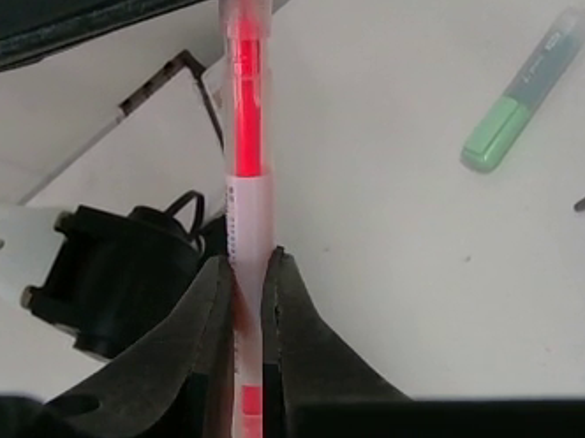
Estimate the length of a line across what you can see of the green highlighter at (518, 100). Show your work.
Physical size ≈ 12.4 cm
Edges: (472, 167), (583, 9)
Apparent size = √((583 − 472)² + (167 − 9)²) = 193 px
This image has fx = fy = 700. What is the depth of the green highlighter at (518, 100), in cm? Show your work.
Distance = focal length × physical size ÷ apparent size = 700 × 12.4 ÷ 193 = 45.0 cm
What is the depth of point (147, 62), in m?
0.696
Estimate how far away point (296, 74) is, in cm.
58.2
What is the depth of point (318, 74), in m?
0.566
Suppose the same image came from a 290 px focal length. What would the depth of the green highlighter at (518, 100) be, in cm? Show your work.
Distance = focal length × physical size ÷ apparent size = 290 × 12.4 ÷ 193 = 18.6 cm
